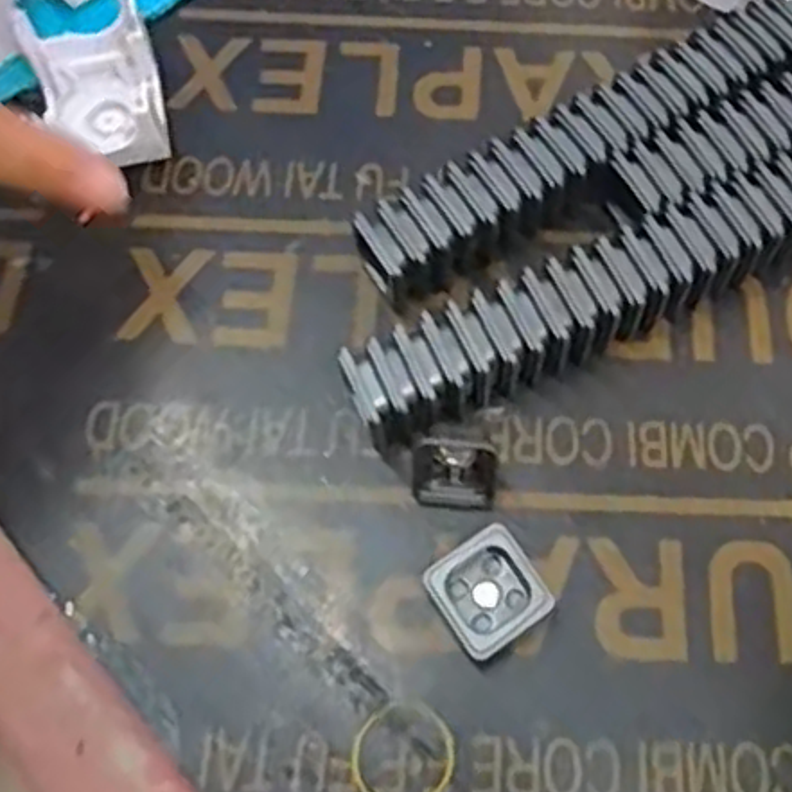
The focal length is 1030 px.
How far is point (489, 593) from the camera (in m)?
0.302
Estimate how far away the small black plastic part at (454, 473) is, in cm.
32.3
